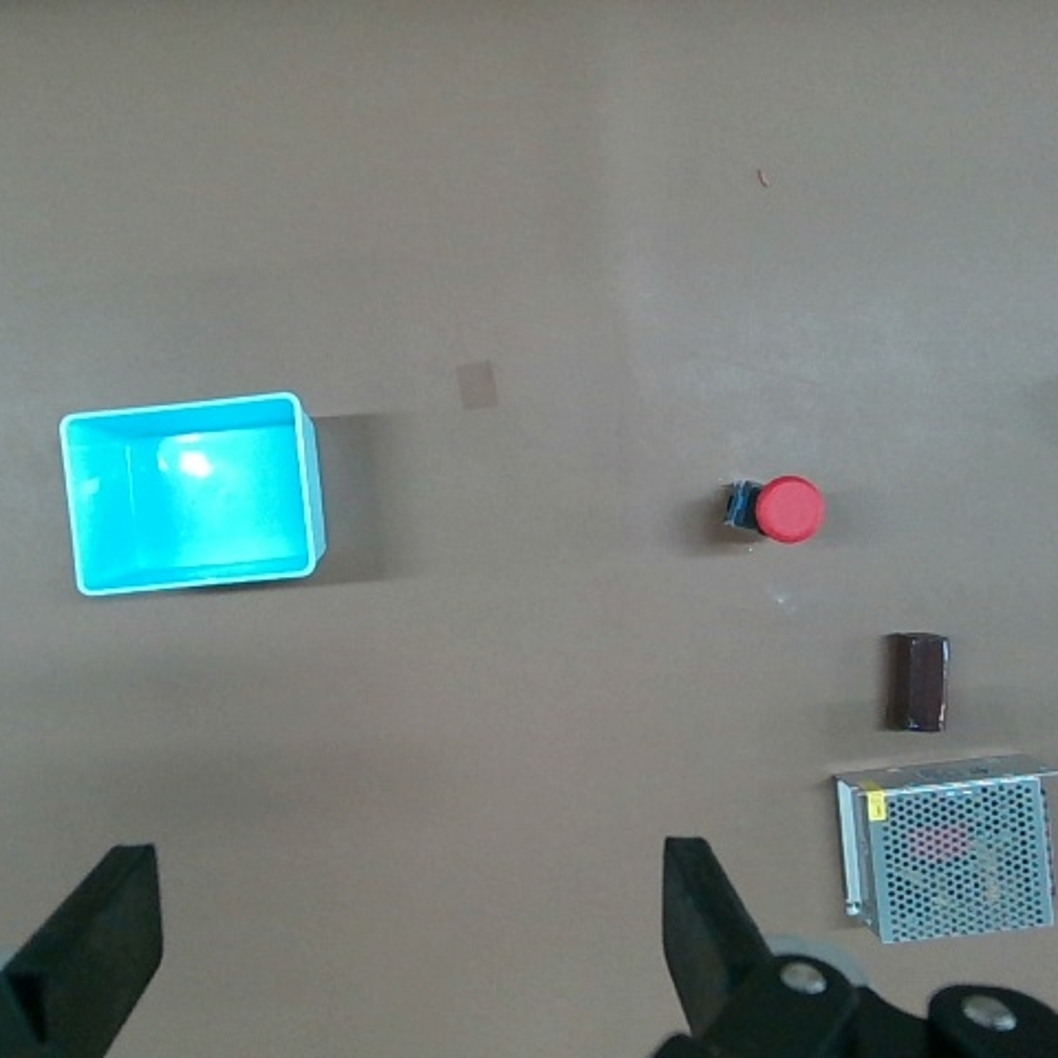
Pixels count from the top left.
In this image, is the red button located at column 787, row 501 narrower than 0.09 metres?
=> Yes
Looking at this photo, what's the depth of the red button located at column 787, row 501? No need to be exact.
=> Around 19 inches
